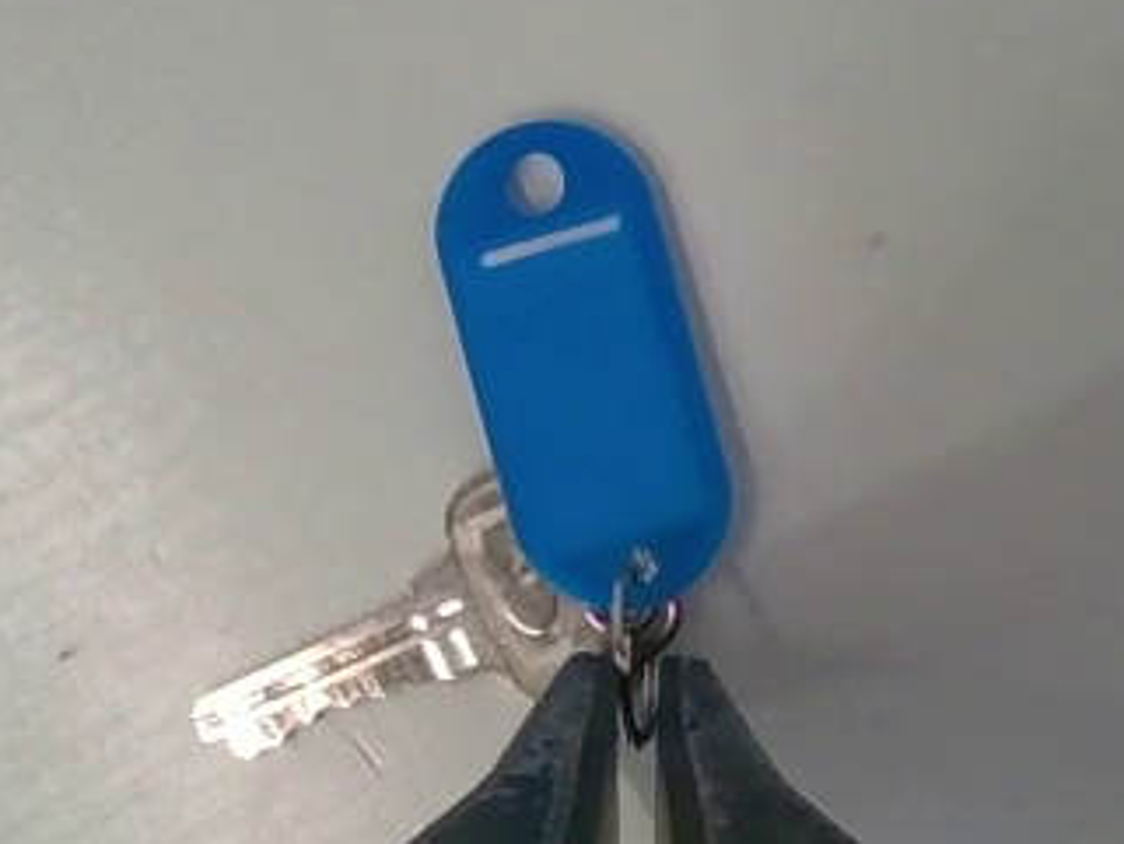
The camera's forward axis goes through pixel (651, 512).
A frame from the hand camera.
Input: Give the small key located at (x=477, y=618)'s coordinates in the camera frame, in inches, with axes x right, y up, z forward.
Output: (-0.7, -0.4, 6.1)
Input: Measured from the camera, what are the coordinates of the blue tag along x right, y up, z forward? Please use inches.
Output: (-0.3, 0.8, 5.9)
